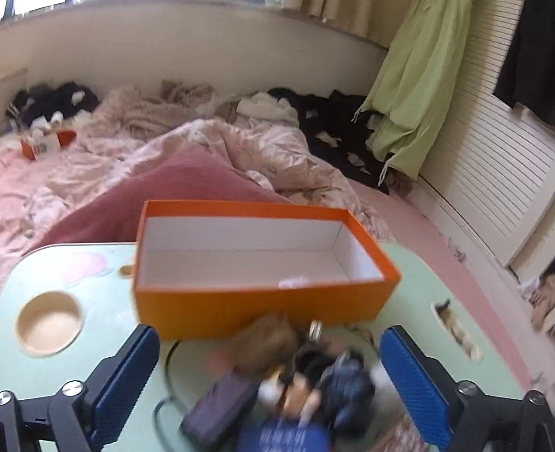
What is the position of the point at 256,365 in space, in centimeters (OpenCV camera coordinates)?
(-1.5, 9.9, 18.5)

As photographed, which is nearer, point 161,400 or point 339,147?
point 161,400

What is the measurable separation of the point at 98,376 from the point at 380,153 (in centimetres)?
110.1

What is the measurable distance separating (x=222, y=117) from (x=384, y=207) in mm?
708

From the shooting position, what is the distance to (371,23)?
3.352ft

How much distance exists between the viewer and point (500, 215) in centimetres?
69.2

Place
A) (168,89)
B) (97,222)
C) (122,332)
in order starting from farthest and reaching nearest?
(168,89)
(97,222)
(122,332)

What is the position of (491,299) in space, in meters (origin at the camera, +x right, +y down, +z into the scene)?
(0.675, 0.213, 0.684)

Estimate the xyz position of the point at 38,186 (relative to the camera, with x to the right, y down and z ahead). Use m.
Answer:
(-0.622, -0.120, 0.546)

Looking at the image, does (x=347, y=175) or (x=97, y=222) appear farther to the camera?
(x=347, y=175)

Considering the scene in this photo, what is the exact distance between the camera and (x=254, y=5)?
959 millimetres

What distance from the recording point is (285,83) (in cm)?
121.2

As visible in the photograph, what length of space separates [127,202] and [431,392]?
363 millimetres

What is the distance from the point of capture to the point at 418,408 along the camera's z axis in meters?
0.068

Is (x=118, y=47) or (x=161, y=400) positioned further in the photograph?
(x=118, y=47)

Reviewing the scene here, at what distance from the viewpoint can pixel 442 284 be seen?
1.201 ft

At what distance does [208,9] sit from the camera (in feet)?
3.055

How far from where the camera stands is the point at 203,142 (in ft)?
1.918

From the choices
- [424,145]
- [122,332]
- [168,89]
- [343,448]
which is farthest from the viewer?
[168,89]

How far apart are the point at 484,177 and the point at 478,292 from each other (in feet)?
1.232

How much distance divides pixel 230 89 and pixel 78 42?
78.1cm

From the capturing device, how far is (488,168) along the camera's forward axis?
2.411 feet

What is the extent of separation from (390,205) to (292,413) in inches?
36.25
